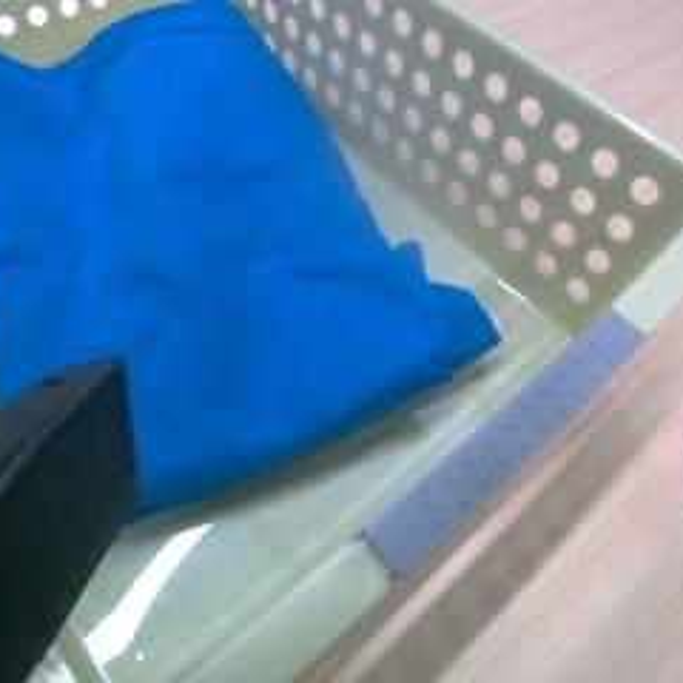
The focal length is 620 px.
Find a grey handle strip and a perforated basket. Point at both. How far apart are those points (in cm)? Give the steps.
Grey handle strip: pixel (502, 442), depth: about 11.9 cm
Perforated basket: pixel (544, 157), depth: about 20.5 cm
Gap across the image: about 8.8 cm
Depth gap = 20.5 - 11.9 = 8.6 cm
Distance = sqrt(gap across the image^2 + depth gap^2) = sqrt(8.8^2 + 8.6^2) = 12.3 cm
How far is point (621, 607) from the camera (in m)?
0.186
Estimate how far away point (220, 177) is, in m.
0.230
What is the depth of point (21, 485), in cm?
6.6
